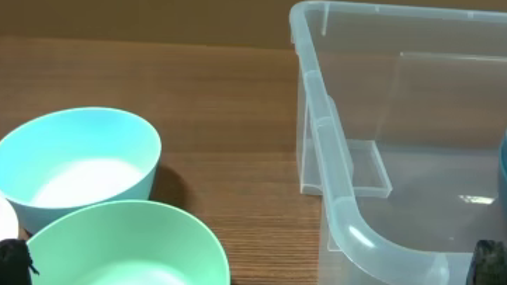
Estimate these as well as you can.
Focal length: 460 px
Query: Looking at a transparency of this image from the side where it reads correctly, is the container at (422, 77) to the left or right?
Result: right
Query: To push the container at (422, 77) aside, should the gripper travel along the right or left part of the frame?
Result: right
